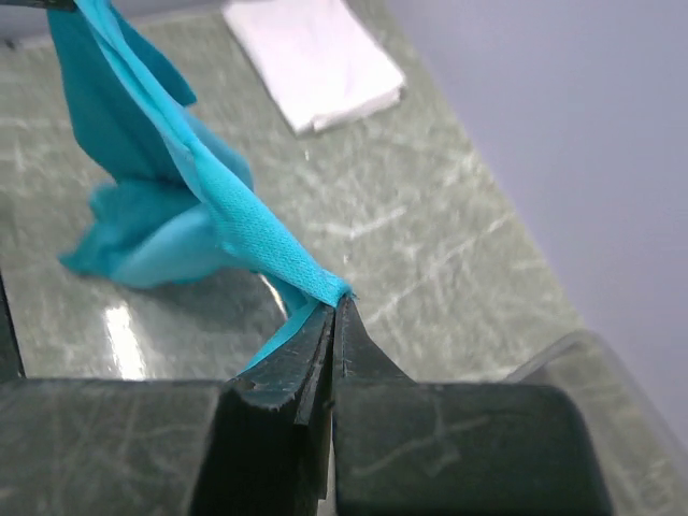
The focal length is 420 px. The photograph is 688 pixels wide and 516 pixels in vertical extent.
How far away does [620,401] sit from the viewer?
595mm

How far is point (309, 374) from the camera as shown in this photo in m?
0.082

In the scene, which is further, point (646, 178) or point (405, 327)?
point (405, 327)

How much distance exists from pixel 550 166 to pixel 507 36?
19.0 centimetres

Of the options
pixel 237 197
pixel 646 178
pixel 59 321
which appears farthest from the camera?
pixel 59 321

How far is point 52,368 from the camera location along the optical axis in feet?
1.624

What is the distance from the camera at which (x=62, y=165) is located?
0.586 metres

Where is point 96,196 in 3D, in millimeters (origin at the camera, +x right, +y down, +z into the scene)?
(-327, -76, 535)

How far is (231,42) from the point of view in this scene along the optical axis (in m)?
0.711

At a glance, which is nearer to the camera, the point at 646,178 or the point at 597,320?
the point at 646,178

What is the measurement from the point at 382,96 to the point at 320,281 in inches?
24.41

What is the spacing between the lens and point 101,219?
508 millimetres

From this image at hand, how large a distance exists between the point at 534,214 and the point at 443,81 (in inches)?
11.23

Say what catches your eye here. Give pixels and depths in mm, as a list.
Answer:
- fabric (231, 210): 155 mm

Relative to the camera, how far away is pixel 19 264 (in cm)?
53.0

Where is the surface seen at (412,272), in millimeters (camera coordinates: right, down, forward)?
(87, 24, 614)

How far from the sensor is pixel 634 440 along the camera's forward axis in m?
0.578

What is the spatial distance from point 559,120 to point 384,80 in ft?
0.951
